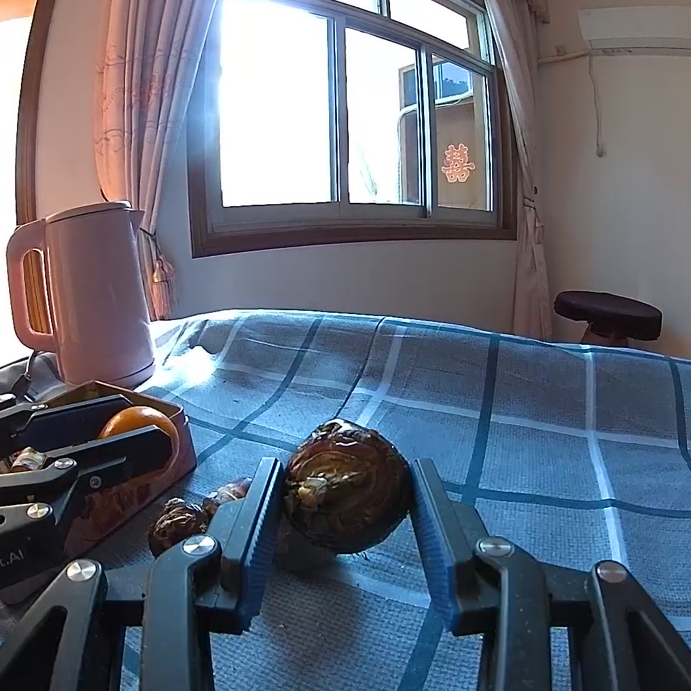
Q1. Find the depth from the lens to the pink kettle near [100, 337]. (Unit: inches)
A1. 16

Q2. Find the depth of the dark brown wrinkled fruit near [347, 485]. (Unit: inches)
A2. 4

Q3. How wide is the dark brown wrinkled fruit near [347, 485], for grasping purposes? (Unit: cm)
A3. 4

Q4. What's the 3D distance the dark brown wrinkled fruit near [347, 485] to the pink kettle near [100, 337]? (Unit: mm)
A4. 433

